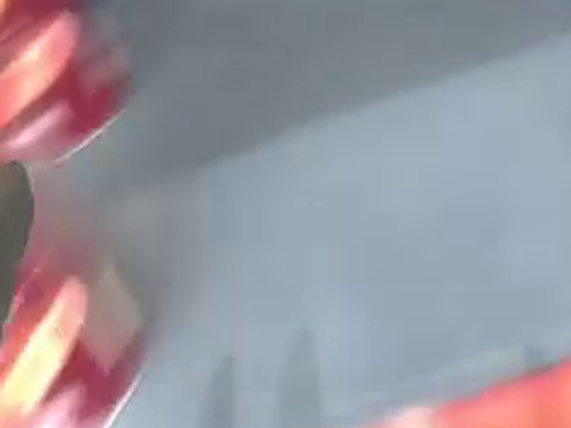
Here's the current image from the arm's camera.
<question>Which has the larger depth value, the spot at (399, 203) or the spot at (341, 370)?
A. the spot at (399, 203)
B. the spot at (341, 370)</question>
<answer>A.</answer>
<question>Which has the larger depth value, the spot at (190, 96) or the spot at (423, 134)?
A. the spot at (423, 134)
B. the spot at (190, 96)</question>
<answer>B.</answer>
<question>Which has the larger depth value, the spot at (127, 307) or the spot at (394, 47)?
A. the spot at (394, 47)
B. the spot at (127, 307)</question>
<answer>A.</answer>
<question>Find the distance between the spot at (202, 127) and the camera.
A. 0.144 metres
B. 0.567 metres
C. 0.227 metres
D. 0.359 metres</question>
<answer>D.</answer>
